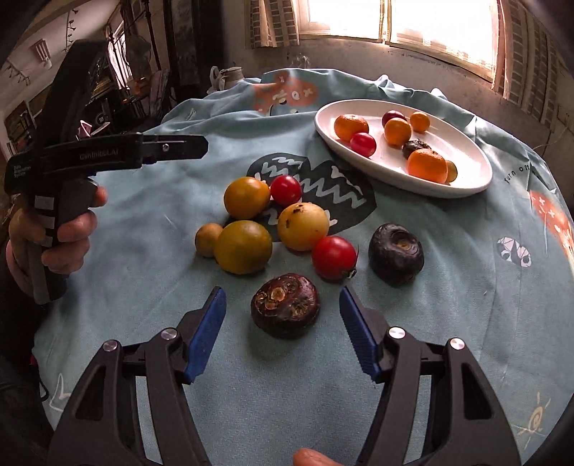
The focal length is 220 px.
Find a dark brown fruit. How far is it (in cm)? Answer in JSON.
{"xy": [285, 310], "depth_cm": 11.9}
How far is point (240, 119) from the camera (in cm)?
30.7
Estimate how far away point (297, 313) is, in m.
0.118
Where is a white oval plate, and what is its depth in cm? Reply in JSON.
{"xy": [466, 179], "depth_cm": 20.1}
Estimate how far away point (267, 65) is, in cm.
110.7
